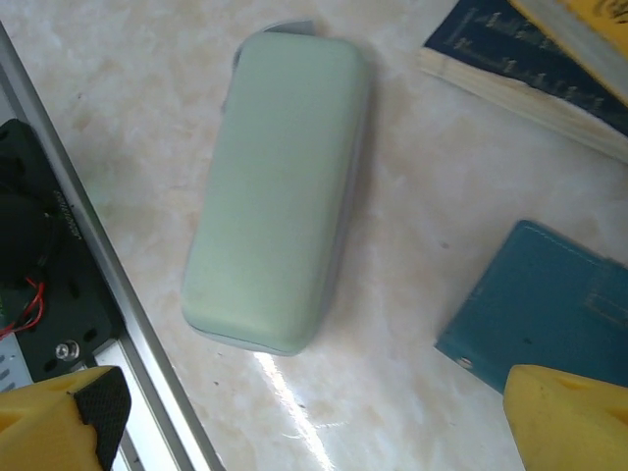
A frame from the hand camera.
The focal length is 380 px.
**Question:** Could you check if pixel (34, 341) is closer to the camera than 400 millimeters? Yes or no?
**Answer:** Yes.

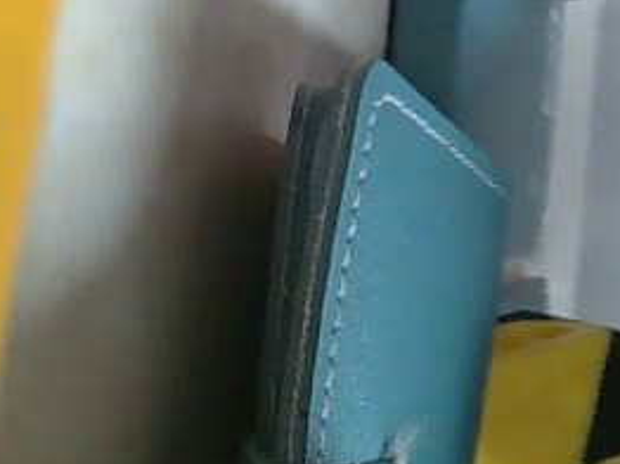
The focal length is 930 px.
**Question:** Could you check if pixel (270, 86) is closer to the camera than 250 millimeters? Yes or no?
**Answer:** Yes.

